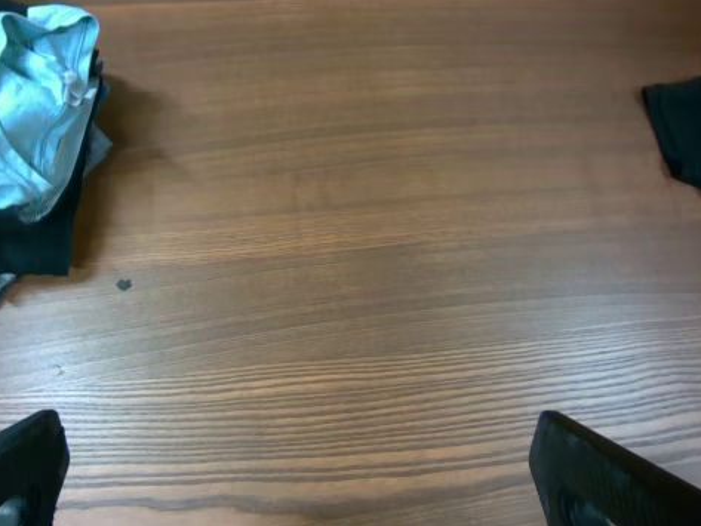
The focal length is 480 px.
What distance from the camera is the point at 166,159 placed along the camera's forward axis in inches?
21.54

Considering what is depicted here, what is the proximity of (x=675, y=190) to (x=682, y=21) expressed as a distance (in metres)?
0.30

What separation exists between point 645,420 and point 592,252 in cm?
18.9

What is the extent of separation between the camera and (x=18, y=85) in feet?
1.28

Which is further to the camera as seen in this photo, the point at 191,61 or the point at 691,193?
the point at 691,193

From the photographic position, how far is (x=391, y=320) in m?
0.53

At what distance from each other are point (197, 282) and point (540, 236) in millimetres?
399

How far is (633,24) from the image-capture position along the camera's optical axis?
73.8 cm

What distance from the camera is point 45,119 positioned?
1.331ft

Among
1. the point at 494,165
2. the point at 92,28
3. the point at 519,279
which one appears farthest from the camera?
the point at 494,165

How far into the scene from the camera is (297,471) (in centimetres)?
45.8

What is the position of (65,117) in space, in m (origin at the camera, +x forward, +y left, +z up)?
(0.421, 0.264, 0.135)

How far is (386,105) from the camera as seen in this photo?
2.040 feet

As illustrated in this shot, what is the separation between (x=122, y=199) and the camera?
522 millimetres

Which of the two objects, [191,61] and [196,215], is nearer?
[196,215]

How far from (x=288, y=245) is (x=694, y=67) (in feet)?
2.09

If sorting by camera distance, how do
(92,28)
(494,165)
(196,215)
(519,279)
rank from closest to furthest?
1. (92,28)
2. (196,215)
3. (519,279)
4. (494,165)

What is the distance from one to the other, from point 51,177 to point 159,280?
0.15m

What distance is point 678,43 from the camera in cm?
73.7

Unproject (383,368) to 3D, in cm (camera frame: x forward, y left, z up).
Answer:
(50.6, -3.2, -11.0)

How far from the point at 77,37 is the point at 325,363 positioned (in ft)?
1.32

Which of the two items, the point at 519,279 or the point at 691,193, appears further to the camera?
the point at 691,193

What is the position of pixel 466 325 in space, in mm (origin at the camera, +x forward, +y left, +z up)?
(537, -124, -68)
